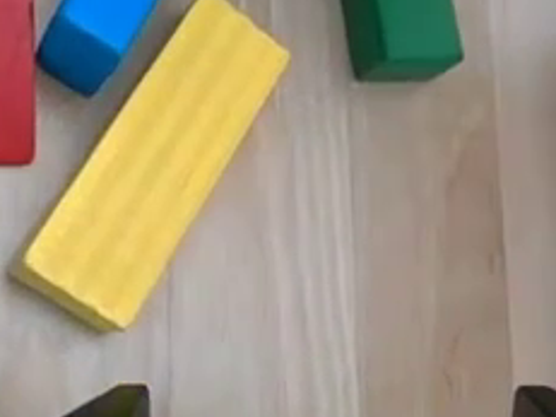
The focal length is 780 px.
Q1. Please say whether the yellow block at (x=99, y=251) is too wide for gripper fingers that open to 13 mm. Write 1 for yes and 0 for no.
A1. 1

Q2. Should the yellow block at (x=99, y=251) be slid right or left to be centred horizontally, assuming the camera doesn't move?
A2. right

